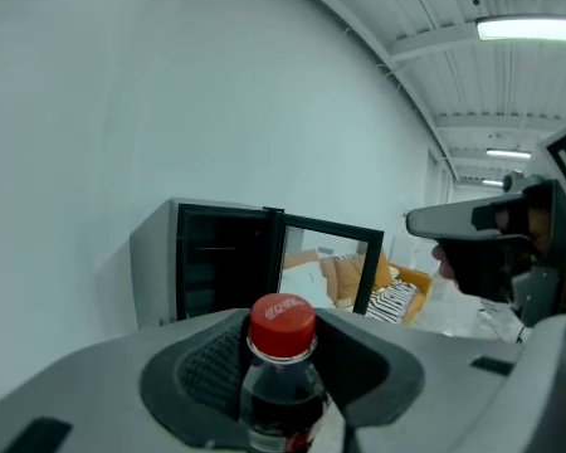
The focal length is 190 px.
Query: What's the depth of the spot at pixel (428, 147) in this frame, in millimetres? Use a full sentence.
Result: From the lens, the spot at pixel (428, 147) is about 2921 millimetres away.
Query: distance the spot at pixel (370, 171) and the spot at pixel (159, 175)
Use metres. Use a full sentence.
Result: In the real scene, the spot at pixel (370, 171) and the spot at pixel (159, 175) are separated by 1.844 metres, point to point.
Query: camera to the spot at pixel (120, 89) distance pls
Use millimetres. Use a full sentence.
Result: The camera sees the spot at pixel (120, 89) at a depth of 544 millimetres.
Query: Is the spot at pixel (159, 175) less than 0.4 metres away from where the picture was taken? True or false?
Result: False.
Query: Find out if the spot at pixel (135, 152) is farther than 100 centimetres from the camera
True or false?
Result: False.
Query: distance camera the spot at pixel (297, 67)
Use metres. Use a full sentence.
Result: Relative to the camera, the spot at pixel (297, 67) sits at a depth of 1.082 metres.
